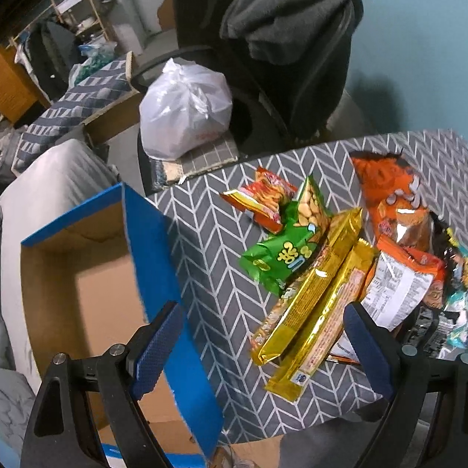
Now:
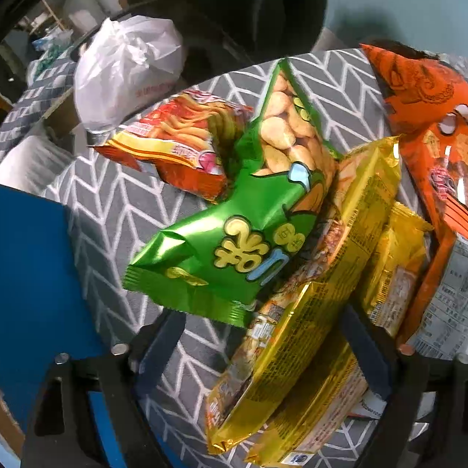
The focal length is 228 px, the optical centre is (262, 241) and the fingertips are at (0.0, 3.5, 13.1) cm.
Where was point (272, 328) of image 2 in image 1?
[295, 291]
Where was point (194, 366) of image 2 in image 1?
[245, 316]
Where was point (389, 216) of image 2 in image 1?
[353, 245]
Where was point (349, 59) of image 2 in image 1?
[348, 149]
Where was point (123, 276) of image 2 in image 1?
[210, 263]
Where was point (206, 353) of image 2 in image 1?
[255, 309]
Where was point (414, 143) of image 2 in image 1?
[374, 208]
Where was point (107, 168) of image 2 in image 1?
[202, 200]
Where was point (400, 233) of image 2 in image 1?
[357, 252]
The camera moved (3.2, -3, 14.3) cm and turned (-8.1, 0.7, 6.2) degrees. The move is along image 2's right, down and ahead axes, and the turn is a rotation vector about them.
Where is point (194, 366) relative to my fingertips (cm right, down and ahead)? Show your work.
Match in image 1: (245, 316)
Lens distortion: too large to triangulate
Depth by eye ≈ 13.4 cm
Right of the camera ≈ -4.7 cm
Down from the camera ≈ 8.5 cm
Offset = (right, down, depth) - fingertips = (-4.7, 8.5, 13.4) - (0.0, 3.5, 13.1) = (-4.7, 5.0, 0.3) cm
Is that point where the fingertips would close? no
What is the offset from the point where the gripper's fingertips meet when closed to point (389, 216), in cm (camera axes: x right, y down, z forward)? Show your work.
Match in image 1: (353, 245)
Lens distortion: too large to triangulate
Depth by eye ≈ 11.5 cm
Right of the camera ≈ 7.3 cm
Down from the camera ≈ -1.4 cm
Offset = (right, down, depth) - fingertips = (7.3, -1.4, 11.5) - (0.0, 3.5, 13.1) = (7.3, -4.9, -1.6) cm
Is that point where the fingertips would close? no
